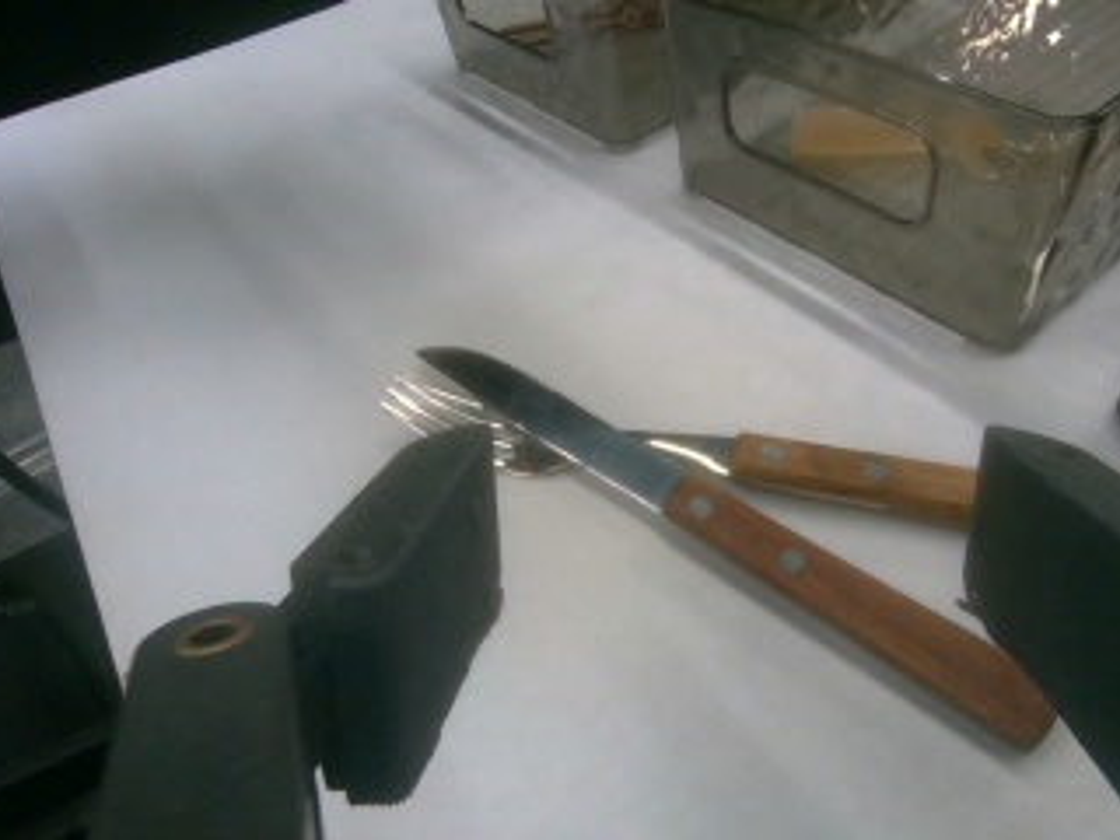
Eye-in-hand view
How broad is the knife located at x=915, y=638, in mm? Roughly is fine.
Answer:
14 mm
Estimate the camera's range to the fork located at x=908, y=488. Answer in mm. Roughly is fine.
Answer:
190 mm
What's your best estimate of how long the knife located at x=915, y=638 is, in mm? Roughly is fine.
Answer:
186 mm
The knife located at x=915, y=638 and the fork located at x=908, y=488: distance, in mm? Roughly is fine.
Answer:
40 mm
